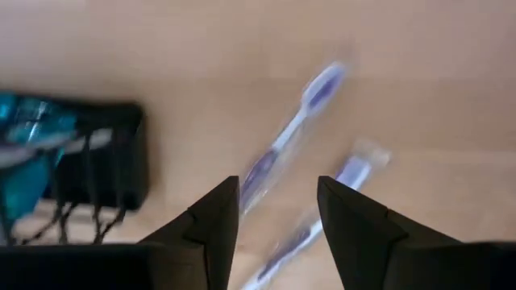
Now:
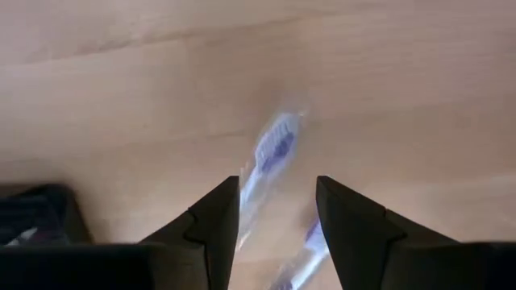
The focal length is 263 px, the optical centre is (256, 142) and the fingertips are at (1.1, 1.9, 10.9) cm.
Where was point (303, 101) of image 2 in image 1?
[350, 58]
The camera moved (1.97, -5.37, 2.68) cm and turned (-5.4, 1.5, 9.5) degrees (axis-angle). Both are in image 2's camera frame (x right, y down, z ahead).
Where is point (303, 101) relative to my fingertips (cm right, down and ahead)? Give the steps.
Same point in image 1: (350, 58)
Lens distortion: small
With the camera's turn undone = (350, 58) rotated by (5.4, -1.5, -9.5) degrees = (328, 16)
Parallax in y = 16 - 101 = -85 px
Pixels from centre = 16 - 142 = -126 px
Depth = (focal length × move down - pixels from centre × move ahead) / parallax = (263 × (-5.37) - (-126) × 2.68) / (-85) = (-1412.31 - (-337.68)) / (-85) = -1074.63 / (-85) = 12.6 cm
Right of the camera = (x - centre x) × depth / focal length = (303 - 256) × 12.6 / 263 = 2.3 cm
Down from the camera = (y - centre y) × depth / focal length = (101 - 142) × 12.6 / 263 = -2.0 cm
Offset = (right, down, depth) - fingertips = (2.3, -2.0, 12.6) - (1.1, 1.9, 10.9) = (1.2, -3.9, 1.7) cm
If I closed now, would that point be between the fingertips? no
